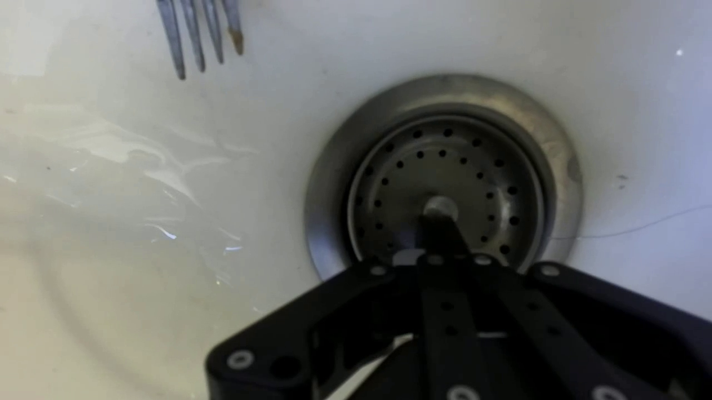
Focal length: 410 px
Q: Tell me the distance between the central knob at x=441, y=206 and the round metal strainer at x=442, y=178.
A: Around 1.2 cm.
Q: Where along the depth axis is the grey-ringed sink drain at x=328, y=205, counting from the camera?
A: Around 16.1 cm.
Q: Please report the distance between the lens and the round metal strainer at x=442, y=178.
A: Around 16.3 cm.
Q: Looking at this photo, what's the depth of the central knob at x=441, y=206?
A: Around 16.6 cm.
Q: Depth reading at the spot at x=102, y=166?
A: Around 15.1 cm.
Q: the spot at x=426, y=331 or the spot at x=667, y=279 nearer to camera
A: The spot at x=426, y=331.
